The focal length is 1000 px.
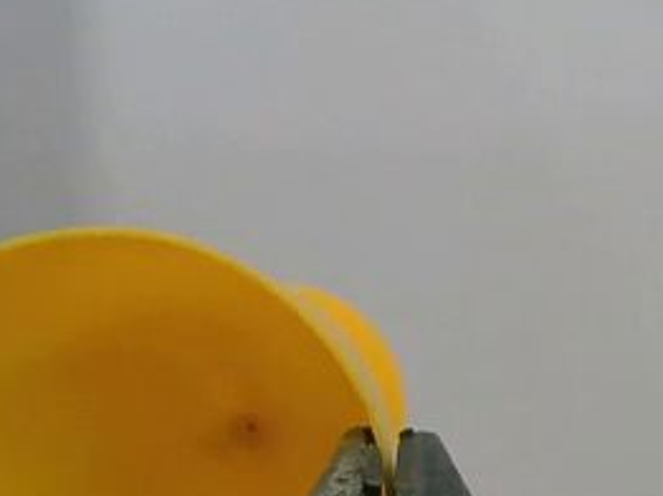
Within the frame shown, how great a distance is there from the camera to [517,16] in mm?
529

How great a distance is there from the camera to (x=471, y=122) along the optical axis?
0.546 meters

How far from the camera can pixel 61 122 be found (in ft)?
2.228

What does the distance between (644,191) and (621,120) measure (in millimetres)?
38

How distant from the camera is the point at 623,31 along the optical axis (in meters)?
0.502

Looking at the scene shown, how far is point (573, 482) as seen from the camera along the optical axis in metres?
0.530

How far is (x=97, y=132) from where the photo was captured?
26.25 inches

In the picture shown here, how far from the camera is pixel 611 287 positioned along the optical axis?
516mm

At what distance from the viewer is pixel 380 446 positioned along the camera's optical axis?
0.134 meters

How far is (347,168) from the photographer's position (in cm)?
58.4

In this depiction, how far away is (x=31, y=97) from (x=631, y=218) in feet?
1.337

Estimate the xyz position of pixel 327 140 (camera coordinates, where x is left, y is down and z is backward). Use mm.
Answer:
(1, -62, -589)

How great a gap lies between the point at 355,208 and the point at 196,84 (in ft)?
0.432

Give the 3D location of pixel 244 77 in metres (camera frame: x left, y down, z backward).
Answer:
(0.051, -0.102, -0.613)

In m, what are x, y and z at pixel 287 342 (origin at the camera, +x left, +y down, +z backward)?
(0.008, 0.017, -0.180)
